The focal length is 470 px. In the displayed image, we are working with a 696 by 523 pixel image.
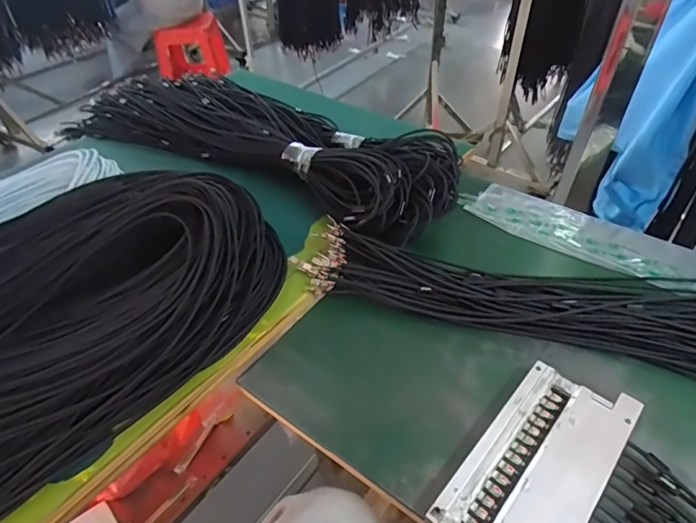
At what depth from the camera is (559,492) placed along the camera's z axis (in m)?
0.39

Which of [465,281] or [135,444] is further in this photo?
[465,281]

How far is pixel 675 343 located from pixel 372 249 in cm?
34.1

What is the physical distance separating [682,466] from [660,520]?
5.9cm

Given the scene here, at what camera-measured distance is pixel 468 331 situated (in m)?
0.53

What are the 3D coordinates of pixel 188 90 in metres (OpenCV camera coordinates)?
(-0.316, -0.337, 0.928)

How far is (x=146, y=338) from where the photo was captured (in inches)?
18.20

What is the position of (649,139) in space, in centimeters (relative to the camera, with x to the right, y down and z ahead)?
(54.6, -22.0, 84.9)

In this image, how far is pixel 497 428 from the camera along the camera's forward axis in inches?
17.14

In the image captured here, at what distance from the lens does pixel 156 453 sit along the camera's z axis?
0.73 meters

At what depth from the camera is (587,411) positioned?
0.45 metres

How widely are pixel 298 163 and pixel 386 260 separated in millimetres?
222

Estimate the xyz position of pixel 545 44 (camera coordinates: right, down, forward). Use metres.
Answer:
(0.751, -0.824, 1.783)

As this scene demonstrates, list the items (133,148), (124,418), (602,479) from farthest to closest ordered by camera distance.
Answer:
1. (133,148)
2. (124,418)
3. (602,479)

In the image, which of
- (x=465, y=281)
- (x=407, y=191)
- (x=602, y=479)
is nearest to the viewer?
(x=602, y=479)

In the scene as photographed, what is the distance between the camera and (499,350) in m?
0.51

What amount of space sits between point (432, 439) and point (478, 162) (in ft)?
5.65

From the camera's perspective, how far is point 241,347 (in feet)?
1.67

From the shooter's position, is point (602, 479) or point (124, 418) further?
point (124, 418)

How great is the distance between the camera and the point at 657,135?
86.0 cm

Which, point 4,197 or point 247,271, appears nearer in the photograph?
point 247,271

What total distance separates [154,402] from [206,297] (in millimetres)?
113

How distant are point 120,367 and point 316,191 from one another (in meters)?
0.35
